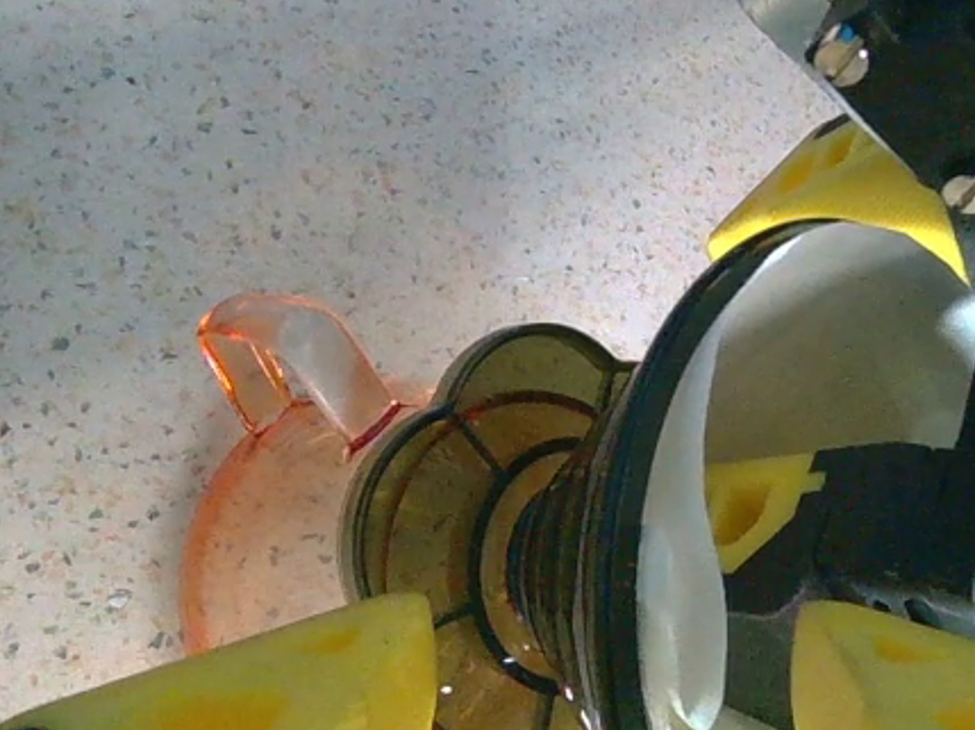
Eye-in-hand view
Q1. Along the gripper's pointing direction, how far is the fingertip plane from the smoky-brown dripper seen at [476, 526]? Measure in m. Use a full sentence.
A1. The forward offset of the smoky-brown dripper seen at [476, 526] from the gripper's fingertips along the approach axis is 0.063 m.

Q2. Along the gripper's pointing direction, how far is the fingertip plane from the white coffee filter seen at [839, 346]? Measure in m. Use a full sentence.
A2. The forward offset of the white coffee filter seen at [839, 346] from the gripper's fingertips along the approach axis is 0.056 m.

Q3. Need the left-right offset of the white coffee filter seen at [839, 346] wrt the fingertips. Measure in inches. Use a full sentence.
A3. The left/right displacement of the white coffee filter seen at [839, 346] relative to the tool tip is 1.4 in right.

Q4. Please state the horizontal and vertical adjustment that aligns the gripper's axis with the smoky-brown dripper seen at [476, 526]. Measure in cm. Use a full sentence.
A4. The sideways and vertical offset from the gripper's axis to the smoky-brown dripper seen at [476, 526] is 2.6 cm left and 3.7 cm down.

